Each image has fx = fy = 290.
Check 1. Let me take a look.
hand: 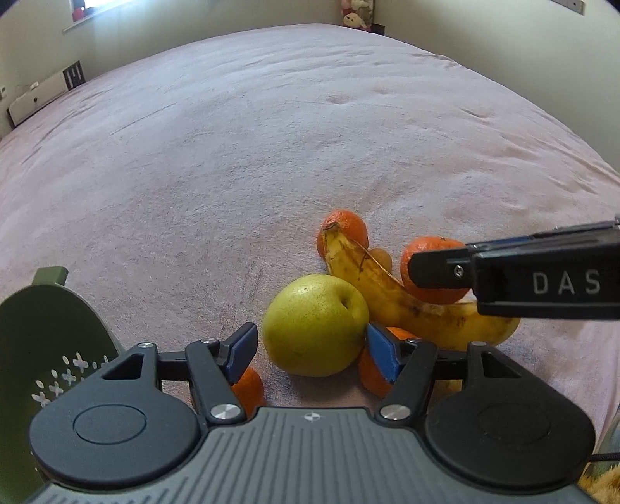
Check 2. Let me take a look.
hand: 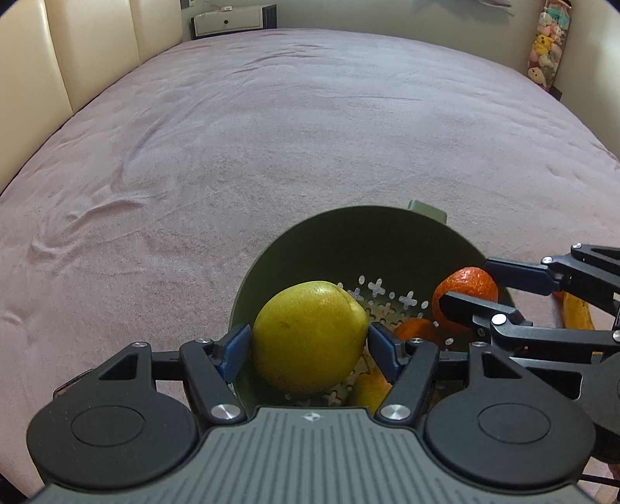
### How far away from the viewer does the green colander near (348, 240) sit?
23.1 cm

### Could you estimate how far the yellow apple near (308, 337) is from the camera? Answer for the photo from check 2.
12.9 cm

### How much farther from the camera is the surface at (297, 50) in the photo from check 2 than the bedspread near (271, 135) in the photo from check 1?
44.3 cm

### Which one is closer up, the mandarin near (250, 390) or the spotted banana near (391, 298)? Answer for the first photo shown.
the mandarin

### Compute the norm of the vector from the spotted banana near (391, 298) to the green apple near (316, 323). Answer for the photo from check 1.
7.0 cm

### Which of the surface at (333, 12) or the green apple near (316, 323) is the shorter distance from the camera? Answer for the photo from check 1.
the green apple near (316, 323)

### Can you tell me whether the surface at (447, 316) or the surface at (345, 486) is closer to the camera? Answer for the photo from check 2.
the surface at (345, 486)

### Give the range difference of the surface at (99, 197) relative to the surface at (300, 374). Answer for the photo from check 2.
21.8 cm

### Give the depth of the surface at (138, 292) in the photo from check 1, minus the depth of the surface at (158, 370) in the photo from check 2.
13.3 cm

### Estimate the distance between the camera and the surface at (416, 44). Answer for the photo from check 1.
155.7 cm

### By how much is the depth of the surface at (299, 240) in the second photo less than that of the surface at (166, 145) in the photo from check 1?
15.7 cm

